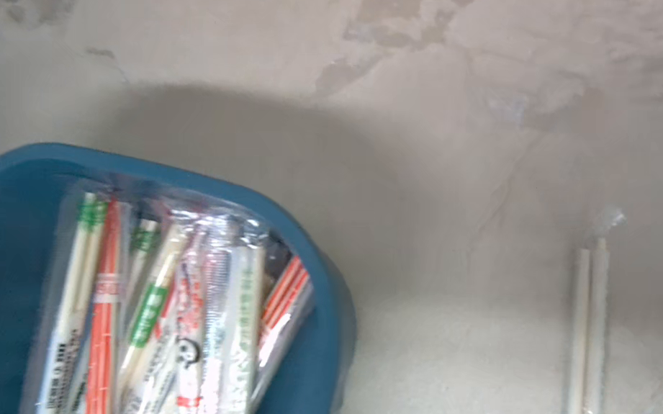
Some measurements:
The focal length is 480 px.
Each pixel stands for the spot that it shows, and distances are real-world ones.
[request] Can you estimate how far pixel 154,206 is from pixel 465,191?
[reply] Around 13.5 centimetres.
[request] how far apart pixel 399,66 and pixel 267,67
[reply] Around 6.6 centimetres, point to point.
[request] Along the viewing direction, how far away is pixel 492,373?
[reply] Approximately 19.1 centimetres.
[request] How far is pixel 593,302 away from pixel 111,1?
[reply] I get 27.7 centimetres.
